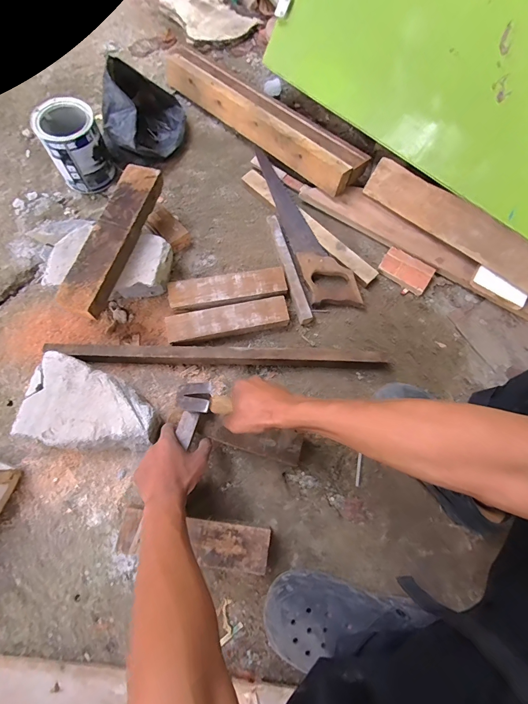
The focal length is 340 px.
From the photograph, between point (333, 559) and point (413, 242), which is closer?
point (333, 559)

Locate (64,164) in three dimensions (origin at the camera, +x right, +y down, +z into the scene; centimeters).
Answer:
(-39.1, -36.8, 65.6)

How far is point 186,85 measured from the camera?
77.4 cm

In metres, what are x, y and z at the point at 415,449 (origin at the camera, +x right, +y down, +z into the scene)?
(0.138, 0.089, 0.306)

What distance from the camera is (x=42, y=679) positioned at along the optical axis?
0.456 m

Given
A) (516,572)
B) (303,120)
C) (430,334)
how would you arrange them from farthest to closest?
1. (303,120)
2. (430,334)
3. (516,572)

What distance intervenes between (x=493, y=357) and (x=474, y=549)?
1.123 feet

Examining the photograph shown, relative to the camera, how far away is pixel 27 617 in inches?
19.20

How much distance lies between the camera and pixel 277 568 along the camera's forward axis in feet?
1.715

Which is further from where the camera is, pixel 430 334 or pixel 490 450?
pixel 430 334

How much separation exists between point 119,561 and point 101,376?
0.945ft

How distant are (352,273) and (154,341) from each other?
0.406 meters

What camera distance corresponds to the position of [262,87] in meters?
0.836

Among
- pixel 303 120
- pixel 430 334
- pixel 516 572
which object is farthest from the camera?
pixel 303 120

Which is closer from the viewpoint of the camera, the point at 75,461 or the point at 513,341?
the point at 75,461

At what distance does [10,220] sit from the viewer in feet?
2.313

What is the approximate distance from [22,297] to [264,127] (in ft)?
1.985

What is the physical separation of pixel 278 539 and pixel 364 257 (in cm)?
55.7

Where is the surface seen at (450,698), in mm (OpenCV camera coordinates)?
(154, 285, 276)

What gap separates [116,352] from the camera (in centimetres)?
57.5

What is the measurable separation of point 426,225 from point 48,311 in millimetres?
762

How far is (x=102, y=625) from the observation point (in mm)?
487

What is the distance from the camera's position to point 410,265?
2.198ft
